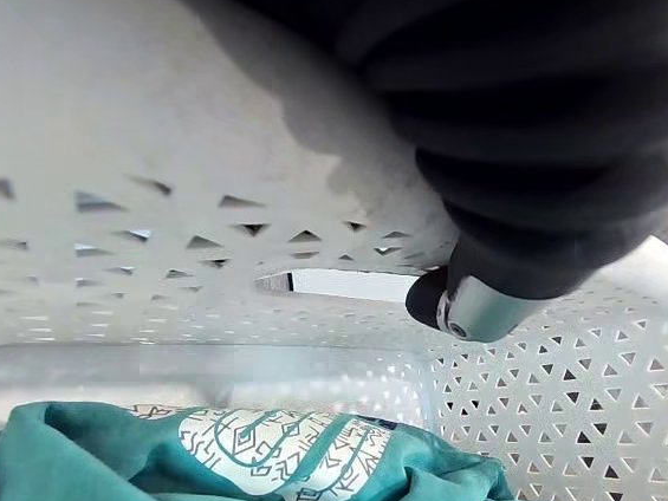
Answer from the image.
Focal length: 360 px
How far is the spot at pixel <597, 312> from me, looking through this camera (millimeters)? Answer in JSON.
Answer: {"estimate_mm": 155}
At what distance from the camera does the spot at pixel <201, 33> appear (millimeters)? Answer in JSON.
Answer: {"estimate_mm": 42}
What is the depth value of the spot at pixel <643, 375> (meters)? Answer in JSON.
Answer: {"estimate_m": 0.140}
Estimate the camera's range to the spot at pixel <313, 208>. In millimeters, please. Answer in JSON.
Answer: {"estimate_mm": 70}
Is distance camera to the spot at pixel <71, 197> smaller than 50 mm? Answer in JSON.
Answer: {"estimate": false}
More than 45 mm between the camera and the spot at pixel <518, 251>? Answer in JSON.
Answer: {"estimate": true}
